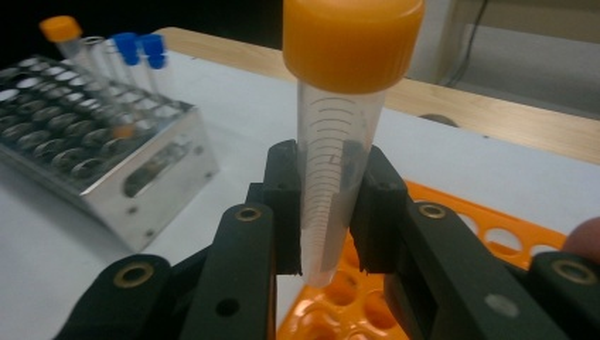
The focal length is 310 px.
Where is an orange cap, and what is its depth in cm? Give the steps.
Pixel: (61, 30)
Edges: (44, 34), (77, 23)
Span in the image = sqrt((77 - 44)**2 + (34 - 23)**2) = 35 px
Actual span ~ 2.5 cm
Distance from the camera = focal length * actual span / span in the image = 310 * 2.5 / 35 = 22.1 cm
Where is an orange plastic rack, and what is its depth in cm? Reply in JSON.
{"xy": [336, 312], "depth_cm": 15.1}
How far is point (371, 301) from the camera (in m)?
0.15
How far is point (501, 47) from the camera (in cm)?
175.5
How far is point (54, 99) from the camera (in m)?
0.26
